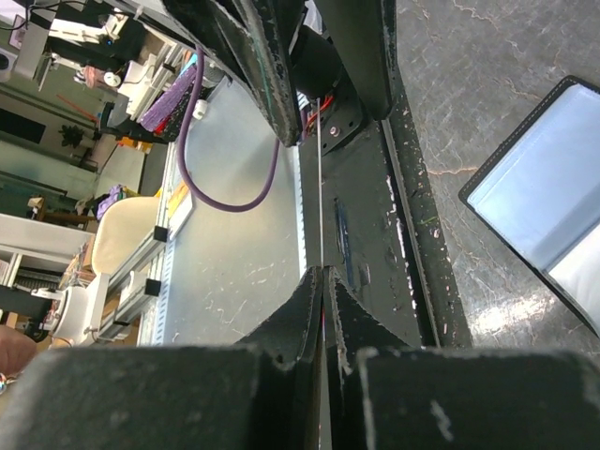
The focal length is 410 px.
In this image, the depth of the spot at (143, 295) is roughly 70.9 cm.
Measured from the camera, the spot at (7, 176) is 517.1 cm away.
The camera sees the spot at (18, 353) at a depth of 90.6 cm.
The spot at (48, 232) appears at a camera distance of 338.3 cm.
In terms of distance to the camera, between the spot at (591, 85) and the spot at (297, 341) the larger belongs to the spot at (591, 85).
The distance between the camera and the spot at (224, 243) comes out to 57.6 cm.
